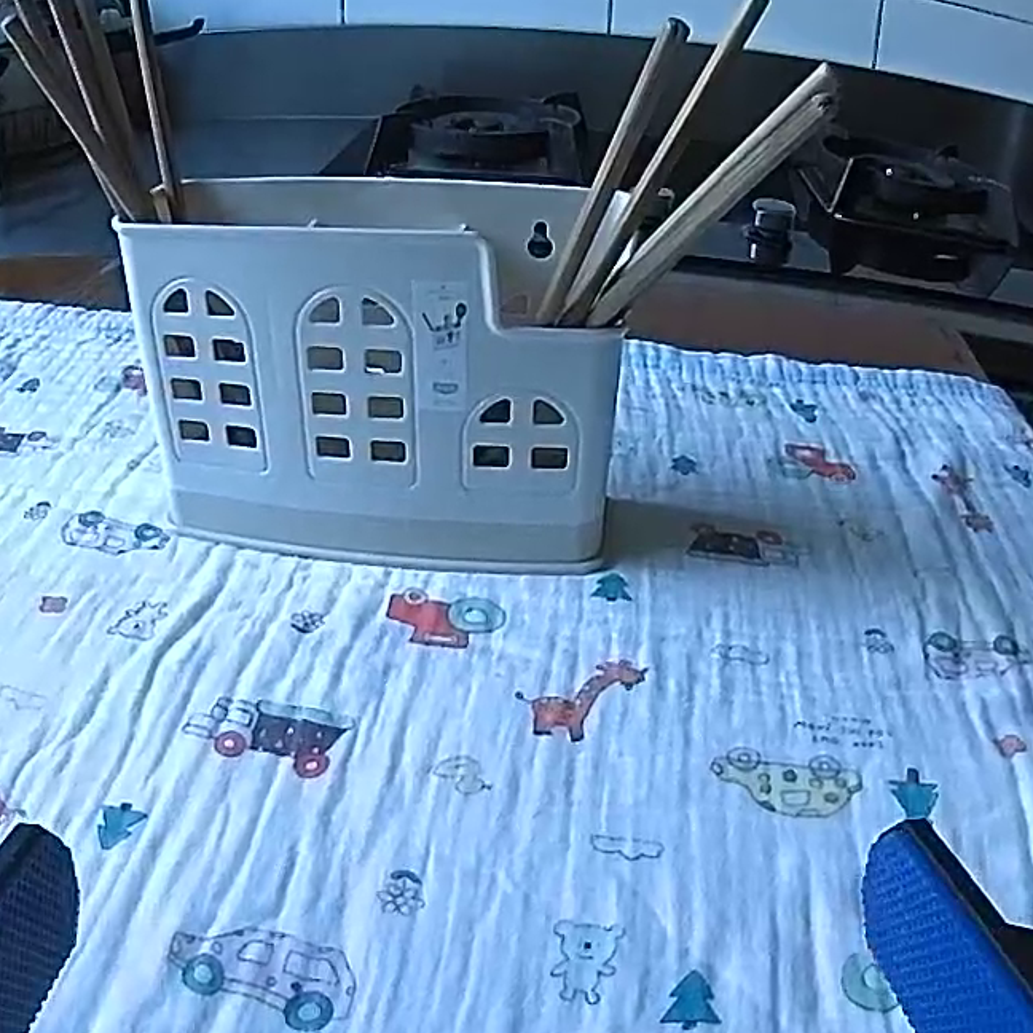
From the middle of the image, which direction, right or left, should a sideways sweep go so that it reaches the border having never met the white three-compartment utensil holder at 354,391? right
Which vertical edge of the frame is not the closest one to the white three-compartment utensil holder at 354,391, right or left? right
